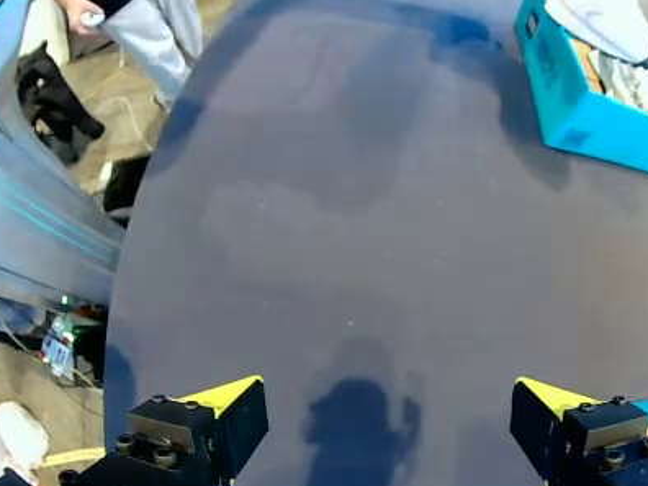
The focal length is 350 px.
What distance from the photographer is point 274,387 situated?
1.271 feet

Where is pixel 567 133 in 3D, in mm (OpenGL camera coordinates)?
(356, 174, -406)

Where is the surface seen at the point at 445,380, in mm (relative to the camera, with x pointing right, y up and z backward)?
(139, -163, -365)

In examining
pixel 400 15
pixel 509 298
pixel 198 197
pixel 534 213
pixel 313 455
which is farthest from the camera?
pixel 400 15

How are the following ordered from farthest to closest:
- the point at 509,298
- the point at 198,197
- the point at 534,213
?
1. the point at 198,197
2. the point at 534,213
3. the point at 509,298

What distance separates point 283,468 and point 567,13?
0.63 meters

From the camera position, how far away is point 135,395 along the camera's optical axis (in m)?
0.40

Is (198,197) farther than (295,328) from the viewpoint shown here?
Yes

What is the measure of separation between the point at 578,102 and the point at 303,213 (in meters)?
0.41

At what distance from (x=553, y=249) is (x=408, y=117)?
29.2 cm

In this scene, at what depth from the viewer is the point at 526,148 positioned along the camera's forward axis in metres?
0.45

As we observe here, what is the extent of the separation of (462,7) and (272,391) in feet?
2.67

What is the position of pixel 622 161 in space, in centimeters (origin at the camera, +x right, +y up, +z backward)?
(49.9, 15.2, -41.4)

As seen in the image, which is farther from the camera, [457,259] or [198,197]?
[198,197]

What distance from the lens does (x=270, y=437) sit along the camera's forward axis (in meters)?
0.37

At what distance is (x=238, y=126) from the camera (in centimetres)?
52.1

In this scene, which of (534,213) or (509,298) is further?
(534,213)

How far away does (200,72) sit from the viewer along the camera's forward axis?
583 millimetres

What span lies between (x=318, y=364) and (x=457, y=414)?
17.8 cm

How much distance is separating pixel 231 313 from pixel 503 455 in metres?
0.39

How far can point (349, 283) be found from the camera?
418 millimetres

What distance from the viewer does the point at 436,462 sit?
333mm

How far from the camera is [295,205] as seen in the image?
1.513 feet
